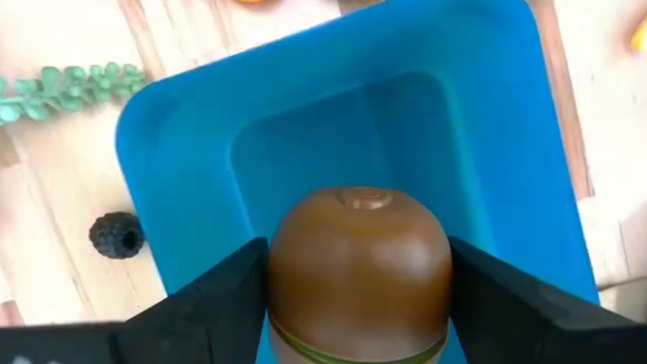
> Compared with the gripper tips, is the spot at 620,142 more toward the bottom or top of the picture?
The spot at 620,142 is nearer the top of the picture than the gripper tips.
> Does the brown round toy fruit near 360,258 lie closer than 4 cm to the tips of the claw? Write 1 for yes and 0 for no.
1
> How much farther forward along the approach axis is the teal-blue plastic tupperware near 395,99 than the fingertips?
2.8 in along the approach axis.
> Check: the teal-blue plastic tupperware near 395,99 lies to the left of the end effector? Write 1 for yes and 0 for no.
0
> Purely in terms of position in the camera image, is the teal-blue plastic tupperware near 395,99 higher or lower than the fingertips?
In the camera image, the teal-blue plastic tupperware near 395,99 appears higher than the fingertips.
